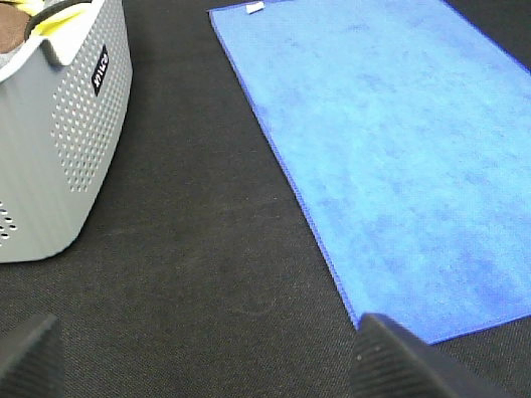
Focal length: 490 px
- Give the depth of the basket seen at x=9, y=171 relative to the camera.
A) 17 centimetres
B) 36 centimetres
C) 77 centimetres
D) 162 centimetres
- B)
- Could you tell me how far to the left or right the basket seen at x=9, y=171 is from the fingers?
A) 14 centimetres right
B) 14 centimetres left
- B)
